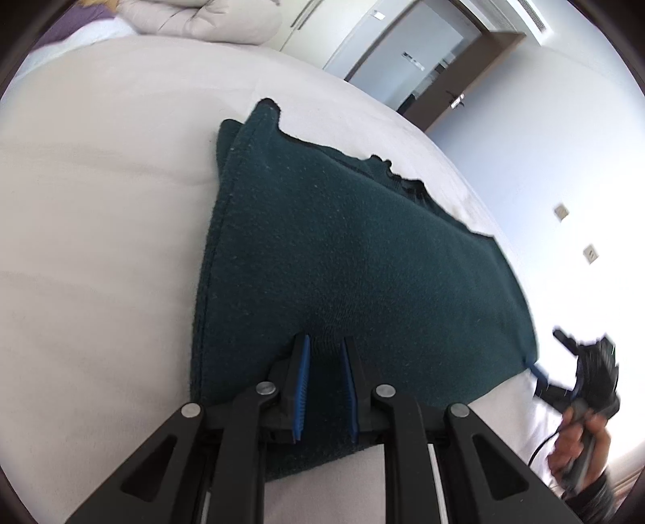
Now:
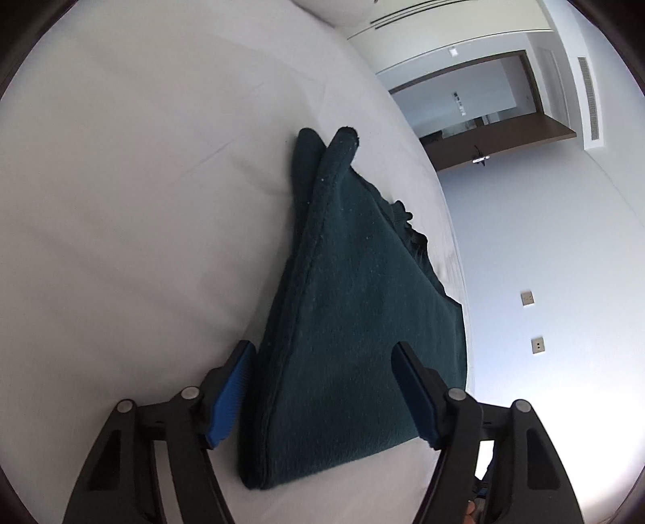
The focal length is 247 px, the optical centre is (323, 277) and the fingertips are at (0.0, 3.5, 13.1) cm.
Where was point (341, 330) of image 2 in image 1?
[296, 287]
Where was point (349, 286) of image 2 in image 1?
[293, 236]
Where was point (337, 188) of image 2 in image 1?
[255, 151]
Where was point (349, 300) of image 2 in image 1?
[299, 252]
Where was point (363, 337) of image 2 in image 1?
[338, 291]
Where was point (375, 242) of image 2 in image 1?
[330, 188]
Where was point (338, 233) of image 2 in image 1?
[264, 188]
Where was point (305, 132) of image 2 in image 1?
[224, 124]
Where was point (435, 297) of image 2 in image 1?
[455, 231]
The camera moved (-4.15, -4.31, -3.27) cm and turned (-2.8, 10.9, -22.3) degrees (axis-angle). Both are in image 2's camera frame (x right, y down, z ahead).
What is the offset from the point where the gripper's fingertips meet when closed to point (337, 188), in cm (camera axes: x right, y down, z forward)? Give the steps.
Match in image 1: (255, 151)
Lens distortion: too large to triangulate
Depth ≈ 17.2 cm
Right of the camera ≈ 1.0 cm
Down from the camera ≈ -6.4 cm
From the fingertips = (right, down, depth) - fingertips = (1.0, -6.4, 17.2) - (0.0, 3.5, 13.1) = (1.0, -9.9, 4.1) cm
Between the fingers? no
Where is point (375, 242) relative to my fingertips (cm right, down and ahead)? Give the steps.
Match in image 1: (330, 188)
Lens distortion: small
Corrected for the turn = (330, 188) rotated by (2.8, -10.9, 22.3) degrees = (320, 175)
Shift in y = 175 - 242 = -67 px
Pixels from centre = 175 - 277 = -102 px
Depth = (focal length · move down - pixels from centre · move ahead) / shift = (247 · (-4.31) - (-102) · (-3.27)) / (-67) = (-1064.57 - 333.54) / (-67) = -1398.11 / (-67) = 20.9 cm
Right of the camera = (x - centre x) · depth / focal length = (375 - 323) · 20.9 / 247 = 4.4 cm
Down from the camera = (y - centre y) · depth / focal length = (242 - 277) · 20.9 / 247 = -3.0 cm
From the fingertips = (right, down, depth) - fingertips = (4.4, -3.0, 20.9) - (0.0, 3.5, 13.1) = (4.4, -6.5, 7.8) cm
Between the fingers? no
